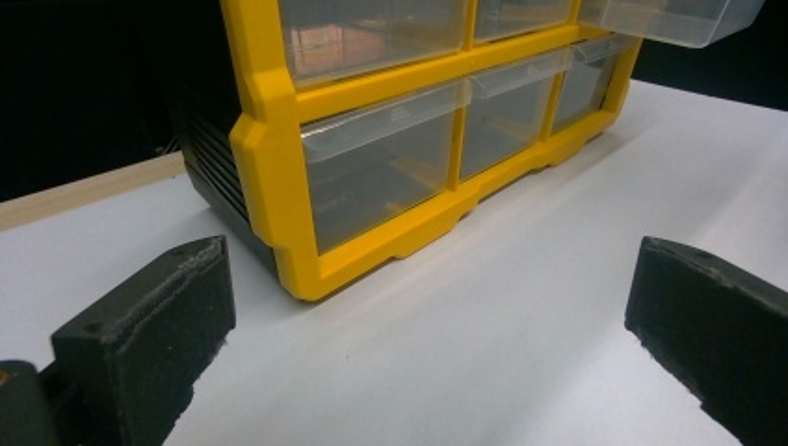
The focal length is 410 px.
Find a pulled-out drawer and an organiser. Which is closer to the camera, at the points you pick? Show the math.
Pulled-out drawer: pixel (669, 19), depth ≈ 26.0 cm
Organiser: pixel (372, 168), depth ≈ 23.3 cm
Comparison: 23.3 < 26.0
Answer: organiser
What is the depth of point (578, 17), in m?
0.299
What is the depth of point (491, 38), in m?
0.248
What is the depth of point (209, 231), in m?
0.291
